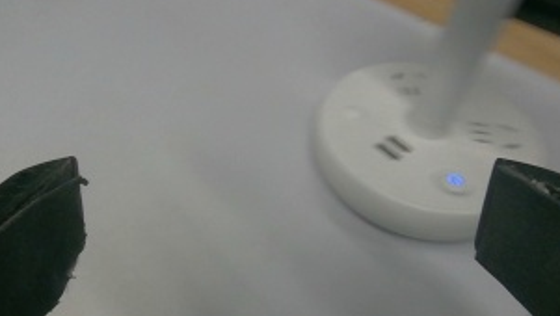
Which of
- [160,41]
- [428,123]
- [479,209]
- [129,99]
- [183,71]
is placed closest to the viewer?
[479,209]

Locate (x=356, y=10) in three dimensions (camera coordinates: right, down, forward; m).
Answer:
(0.066, -0.131, 0.363)

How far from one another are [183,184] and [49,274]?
0.159 m

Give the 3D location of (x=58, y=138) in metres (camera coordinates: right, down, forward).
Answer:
(-0.142, -0.012, 0.245)

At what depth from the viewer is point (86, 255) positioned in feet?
0.644

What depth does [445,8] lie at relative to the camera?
0.409 metres

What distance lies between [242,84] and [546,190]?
0.759 ft

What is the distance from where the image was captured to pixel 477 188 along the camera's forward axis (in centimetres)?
20.2

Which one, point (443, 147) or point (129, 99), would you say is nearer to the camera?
point (443, 147)

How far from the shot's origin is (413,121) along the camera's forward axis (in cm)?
22.0

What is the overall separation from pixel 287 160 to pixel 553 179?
6.72 inches

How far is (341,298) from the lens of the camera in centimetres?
19.3

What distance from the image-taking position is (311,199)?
0.748ft

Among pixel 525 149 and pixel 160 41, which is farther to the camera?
pixel 160 41

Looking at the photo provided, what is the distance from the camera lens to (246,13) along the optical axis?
0.351 meters

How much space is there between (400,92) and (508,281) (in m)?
0.175

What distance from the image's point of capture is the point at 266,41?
1.065 feet

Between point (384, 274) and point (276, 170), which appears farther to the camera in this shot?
point (276, 170)

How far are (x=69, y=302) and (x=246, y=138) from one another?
13.4 cm

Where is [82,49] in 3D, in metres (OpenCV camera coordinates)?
(-0.158, -0.087, 0.306)

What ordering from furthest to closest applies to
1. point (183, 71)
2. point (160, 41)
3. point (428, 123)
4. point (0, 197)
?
point (160, 41)
point (183, 71)
point (428, 123)
point (0, 197)

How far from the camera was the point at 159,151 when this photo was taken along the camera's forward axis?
244mm
